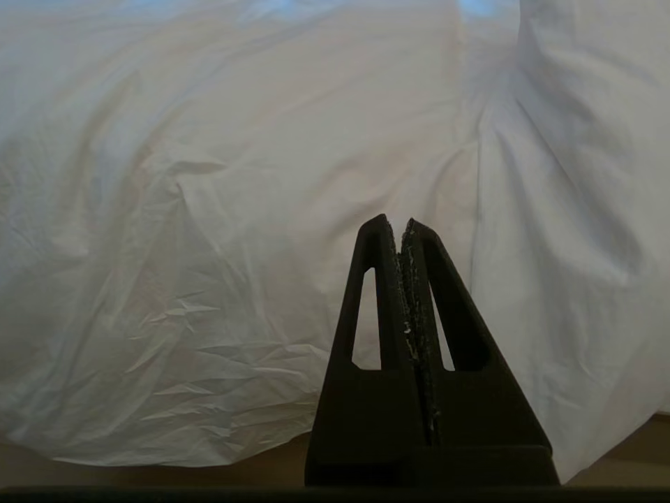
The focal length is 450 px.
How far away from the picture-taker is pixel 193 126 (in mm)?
436

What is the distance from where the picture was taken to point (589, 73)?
0.323 metres

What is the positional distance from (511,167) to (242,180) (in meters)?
0.233

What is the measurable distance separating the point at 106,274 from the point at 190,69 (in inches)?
8.96

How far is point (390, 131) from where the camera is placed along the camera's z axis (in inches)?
16.07

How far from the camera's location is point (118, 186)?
44.0cm

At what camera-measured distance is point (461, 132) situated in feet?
1.323

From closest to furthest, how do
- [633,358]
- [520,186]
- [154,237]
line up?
[633,358]
[520,186]
[154,237]

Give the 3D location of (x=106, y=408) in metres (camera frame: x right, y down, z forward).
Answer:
(-0.248, 0.171, 0.508)

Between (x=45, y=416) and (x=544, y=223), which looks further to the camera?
(x=45, y=416)

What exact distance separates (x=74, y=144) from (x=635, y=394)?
545mm

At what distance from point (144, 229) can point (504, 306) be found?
336 millimetres

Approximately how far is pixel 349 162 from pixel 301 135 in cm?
5.5

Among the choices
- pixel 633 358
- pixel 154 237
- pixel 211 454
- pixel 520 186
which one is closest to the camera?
pixel 633 358

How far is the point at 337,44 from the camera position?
1.750 ft

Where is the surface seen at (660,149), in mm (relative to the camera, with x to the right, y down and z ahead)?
(226, -71, 295)

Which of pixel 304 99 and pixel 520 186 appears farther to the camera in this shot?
pixel 304 99

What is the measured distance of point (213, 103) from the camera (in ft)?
1.461

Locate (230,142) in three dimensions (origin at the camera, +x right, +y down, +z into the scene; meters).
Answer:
(-0.095, -0.101, 0.422)

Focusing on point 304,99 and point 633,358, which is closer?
point 633,358

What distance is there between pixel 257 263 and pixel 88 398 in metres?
0.271

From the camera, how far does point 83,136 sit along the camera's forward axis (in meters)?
0.465

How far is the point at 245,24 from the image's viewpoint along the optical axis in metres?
0.595
